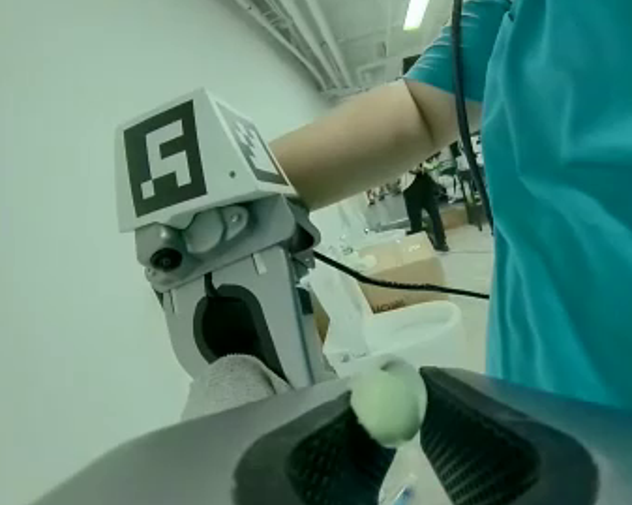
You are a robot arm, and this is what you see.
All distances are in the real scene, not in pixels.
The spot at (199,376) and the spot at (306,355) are 0.07 metres apart.
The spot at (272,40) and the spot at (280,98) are 0.59 metres apart.
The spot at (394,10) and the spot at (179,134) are 3.24 metres apart.
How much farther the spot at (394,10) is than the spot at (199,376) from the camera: 2.05 metres.
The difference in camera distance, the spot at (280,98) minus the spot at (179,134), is 1.98 metres.
